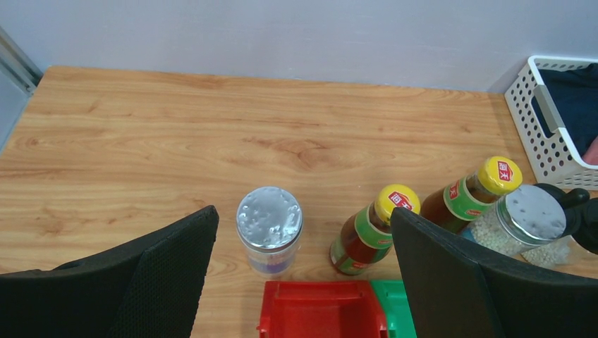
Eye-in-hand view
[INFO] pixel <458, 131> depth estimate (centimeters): 50.9
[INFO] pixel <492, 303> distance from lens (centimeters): 7.1
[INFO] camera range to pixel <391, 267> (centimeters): 39.5
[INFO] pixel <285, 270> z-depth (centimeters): 35.4
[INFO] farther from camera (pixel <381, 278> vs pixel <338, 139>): pixel <338, 139>
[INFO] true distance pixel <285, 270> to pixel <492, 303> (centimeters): 30.3
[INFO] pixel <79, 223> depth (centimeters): 38.8
